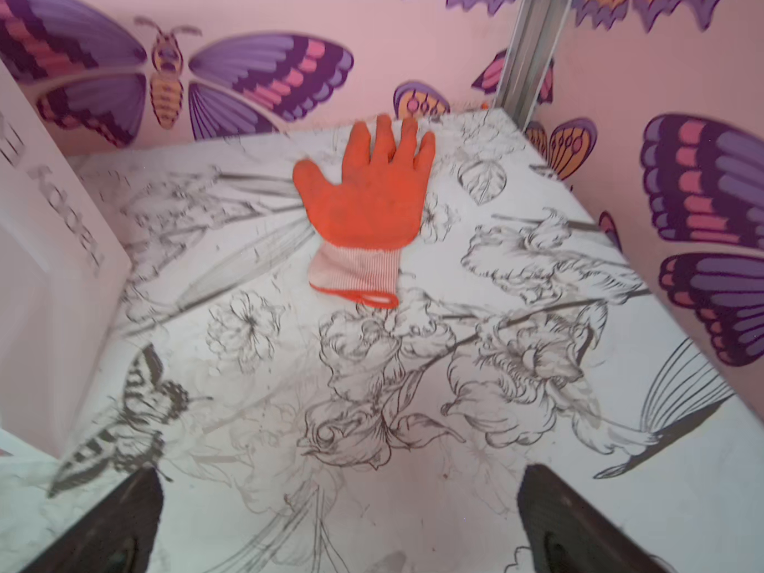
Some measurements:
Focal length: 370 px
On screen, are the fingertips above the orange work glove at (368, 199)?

No.

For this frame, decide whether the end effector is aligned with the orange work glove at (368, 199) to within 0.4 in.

no

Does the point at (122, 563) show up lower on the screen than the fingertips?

Yes.

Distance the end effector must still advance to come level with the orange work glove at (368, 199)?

I'd say 25.9 cm.

